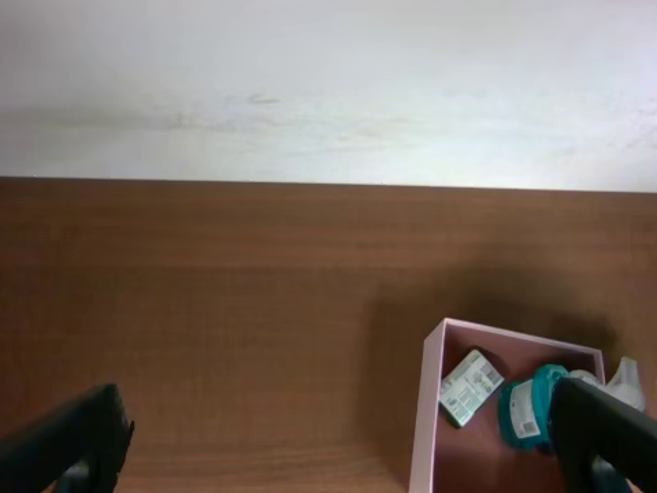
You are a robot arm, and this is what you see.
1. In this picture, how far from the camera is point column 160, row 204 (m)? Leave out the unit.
0.687
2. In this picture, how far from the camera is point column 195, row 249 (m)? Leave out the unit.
0.653
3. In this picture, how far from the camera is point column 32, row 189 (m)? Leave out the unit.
0.687
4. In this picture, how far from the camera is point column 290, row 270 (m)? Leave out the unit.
0.645
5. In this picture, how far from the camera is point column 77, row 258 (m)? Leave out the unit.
0.637
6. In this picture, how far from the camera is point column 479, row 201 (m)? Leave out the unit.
0.724
